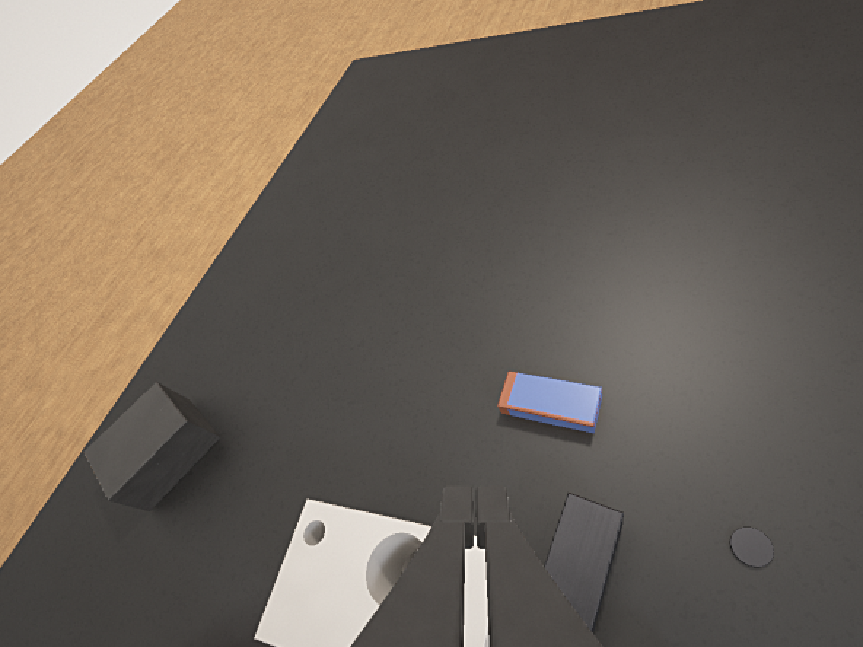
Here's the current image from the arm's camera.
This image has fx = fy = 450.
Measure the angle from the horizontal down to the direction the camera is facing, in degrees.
50 degrees.

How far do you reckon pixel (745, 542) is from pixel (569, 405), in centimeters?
10.7 cm.

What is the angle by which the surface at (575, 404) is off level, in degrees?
0 degrees.

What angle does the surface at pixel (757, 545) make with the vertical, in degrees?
90 degrees.

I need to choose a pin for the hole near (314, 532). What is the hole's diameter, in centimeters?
1.3 cm.

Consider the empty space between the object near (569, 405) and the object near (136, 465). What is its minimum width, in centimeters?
22.4 cm.

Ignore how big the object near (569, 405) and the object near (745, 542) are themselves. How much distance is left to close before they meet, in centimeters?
8.2 cm.

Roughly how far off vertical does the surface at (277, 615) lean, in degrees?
90 degrees.

